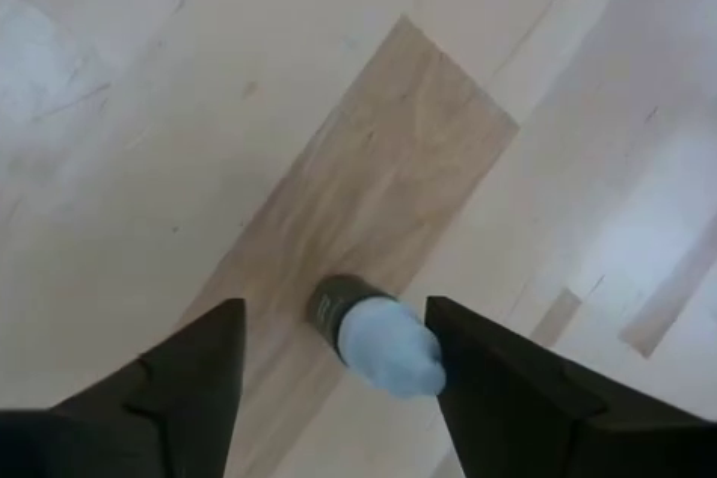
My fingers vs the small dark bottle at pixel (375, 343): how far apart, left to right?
right: 0.006 metres
